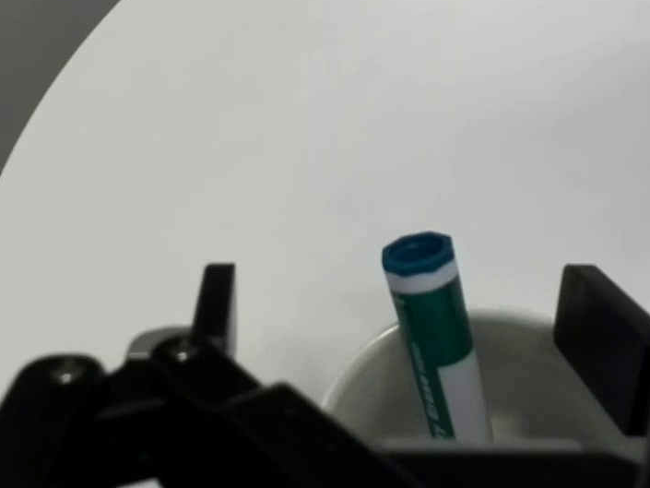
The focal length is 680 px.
Can you see the marker? Format: JSON -> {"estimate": true}
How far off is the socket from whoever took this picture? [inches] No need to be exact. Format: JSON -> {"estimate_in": null}
How much distance separates the camera from the spot at pixel (621, 193)? [inches] No need to be exact. Format: JSON -> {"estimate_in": 12}
